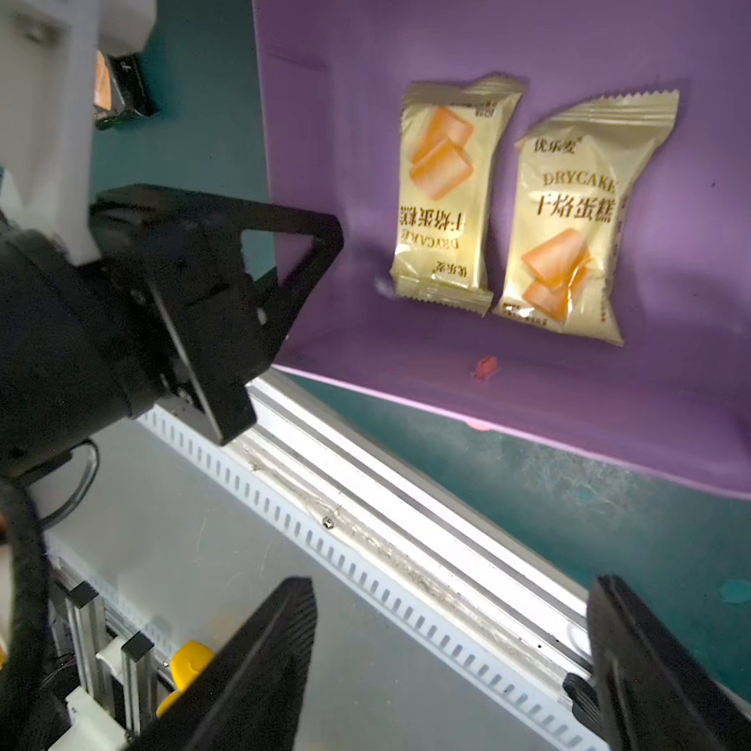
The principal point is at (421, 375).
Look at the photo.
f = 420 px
Give the vector from the gripper fingertips to the yellow packet in centimeters, in the camera frame with x forward, y right, z down.
[12.3, 0.3, -13.5]
